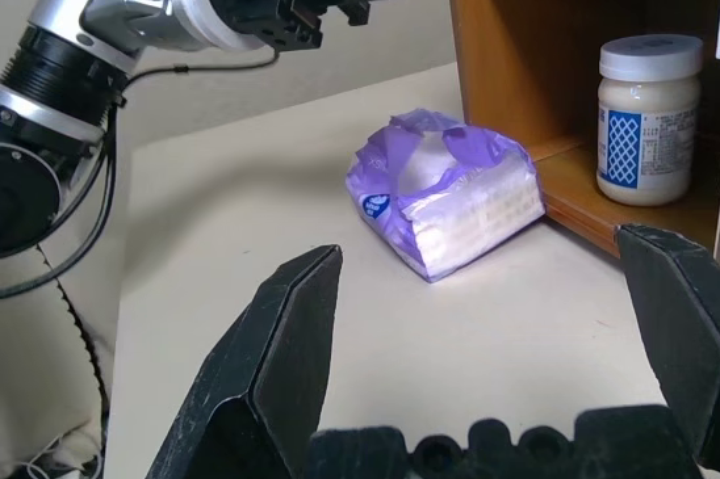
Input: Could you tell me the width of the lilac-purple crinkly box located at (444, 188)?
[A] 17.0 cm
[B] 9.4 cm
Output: [B]
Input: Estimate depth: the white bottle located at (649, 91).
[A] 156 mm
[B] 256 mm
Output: [B]
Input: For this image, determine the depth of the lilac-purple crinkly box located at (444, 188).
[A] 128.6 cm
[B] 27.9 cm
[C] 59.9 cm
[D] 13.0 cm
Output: [B]
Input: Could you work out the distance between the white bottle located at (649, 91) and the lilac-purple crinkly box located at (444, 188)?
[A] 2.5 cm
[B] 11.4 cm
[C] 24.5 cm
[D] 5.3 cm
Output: [B]
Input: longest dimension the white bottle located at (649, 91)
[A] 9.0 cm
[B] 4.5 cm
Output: [A]
